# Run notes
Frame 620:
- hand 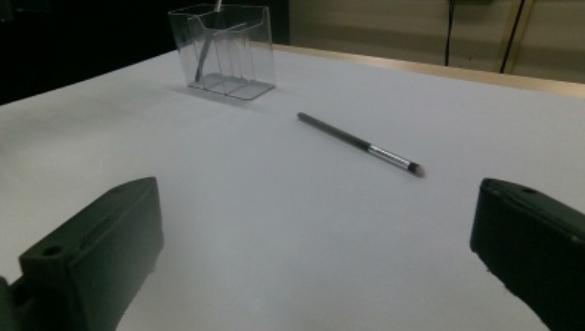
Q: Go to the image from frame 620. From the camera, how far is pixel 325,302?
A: 17.5 centimeters.
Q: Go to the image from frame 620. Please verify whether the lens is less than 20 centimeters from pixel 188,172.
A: No.
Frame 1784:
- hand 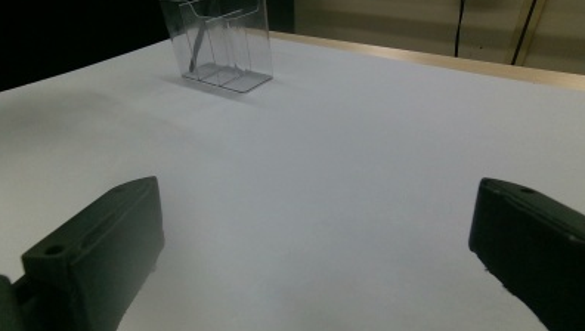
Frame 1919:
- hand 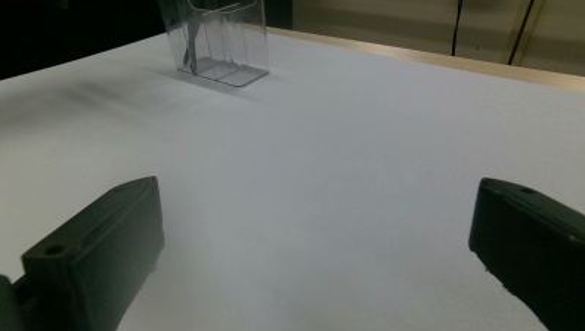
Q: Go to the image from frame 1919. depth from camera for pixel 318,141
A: 28.2 centimeters.
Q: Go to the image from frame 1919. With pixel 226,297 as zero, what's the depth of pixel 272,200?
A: 5.7 centimeters.
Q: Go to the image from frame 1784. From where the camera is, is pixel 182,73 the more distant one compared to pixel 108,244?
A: Yes.
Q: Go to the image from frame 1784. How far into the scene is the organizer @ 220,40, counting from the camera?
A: 35.5 centimeters.
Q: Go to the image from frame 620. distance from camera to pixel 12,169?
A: 31.6 centimeters.
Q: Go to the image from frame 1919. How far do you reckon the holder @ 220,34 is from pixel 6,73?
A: 60.0 centimeters.
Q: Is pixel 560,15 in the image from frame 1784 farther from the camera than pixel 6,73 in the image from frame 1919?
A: Yes.
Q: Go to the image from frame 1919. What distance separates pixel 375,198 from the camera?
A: 22.1 centimeters.
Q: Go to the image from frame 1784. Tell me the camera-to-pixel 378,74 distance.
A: 39.5 centimeters.
